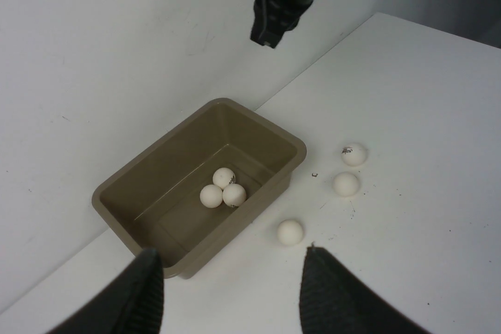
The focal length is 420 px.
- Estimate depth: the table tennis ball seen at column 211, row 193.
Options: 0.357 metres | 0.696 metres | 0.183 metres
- 0.696 metres
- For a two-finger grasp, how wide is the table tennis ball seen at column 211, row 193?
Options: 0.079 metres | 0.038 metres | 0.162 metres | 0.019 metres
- 0.038 metres
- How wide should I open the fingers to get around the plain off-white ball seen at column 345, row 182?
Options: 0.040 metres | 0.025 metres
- 0.040 metres
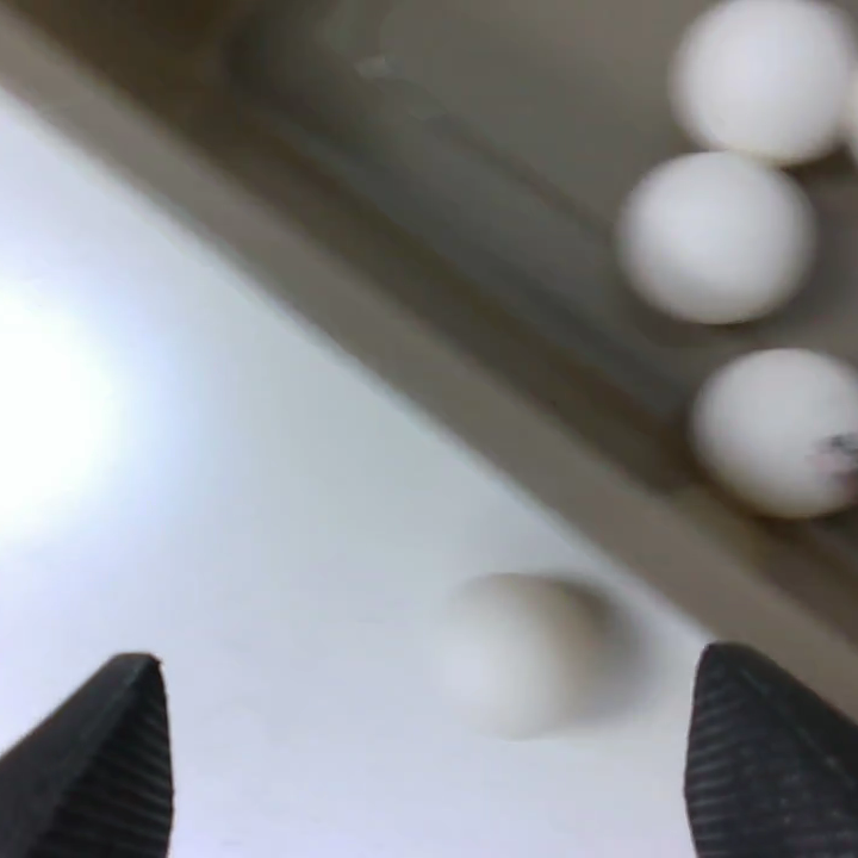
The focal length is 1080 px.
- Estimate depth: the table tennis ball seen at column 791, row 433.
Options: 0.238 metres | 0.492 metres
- 0.238 metres
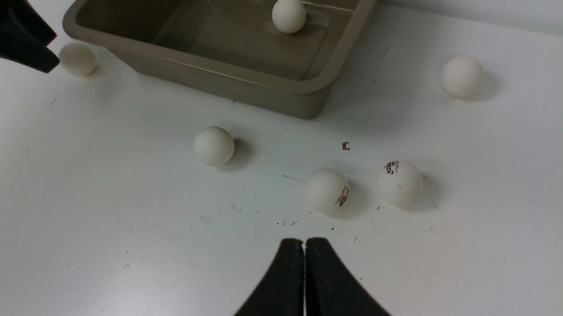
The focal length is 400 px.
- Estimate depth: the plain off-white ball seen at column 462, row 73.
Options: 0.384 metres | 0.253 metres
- 0.384 metres
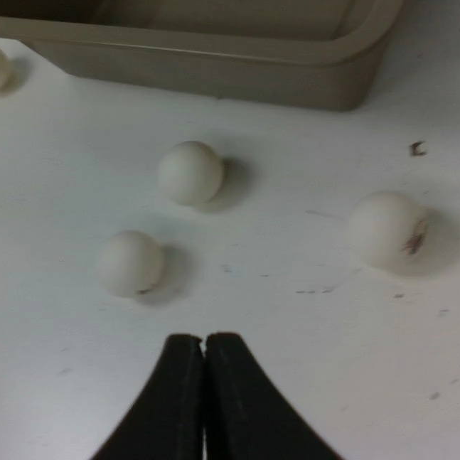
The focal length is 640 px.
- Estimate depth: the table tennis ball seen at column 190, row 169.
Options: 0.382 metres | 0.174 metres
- 0.382 metres
